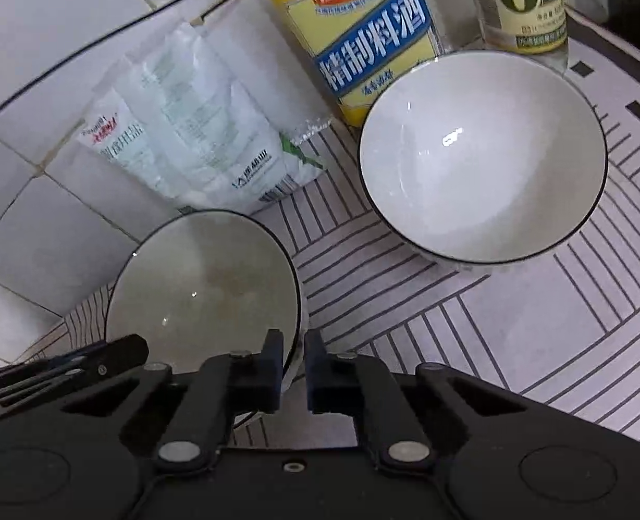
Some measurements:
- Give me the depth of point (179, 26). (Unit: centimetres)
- 18.1 cm.
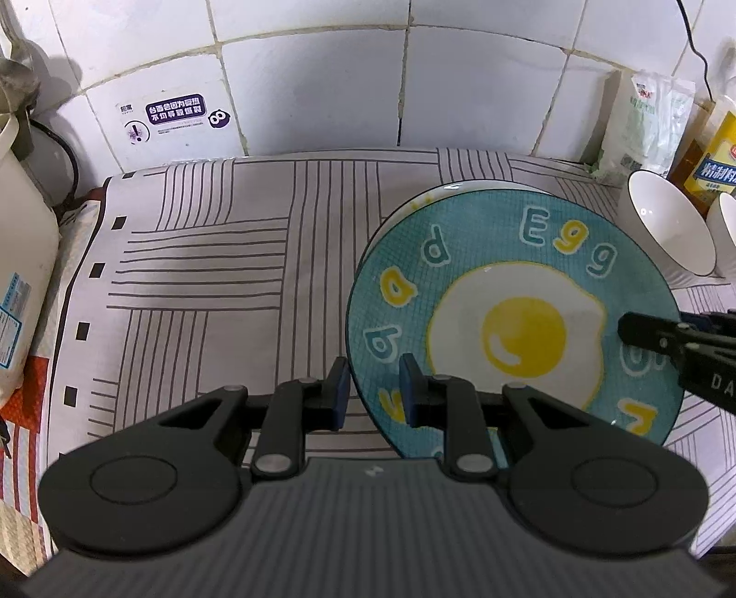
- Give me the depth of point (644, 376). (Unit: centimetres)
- 14.7 cm.
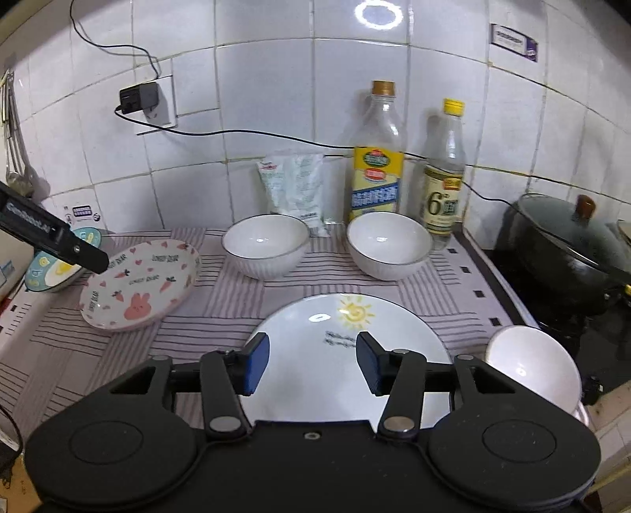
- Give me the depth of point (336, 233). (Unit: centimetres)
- 51.1 cm.
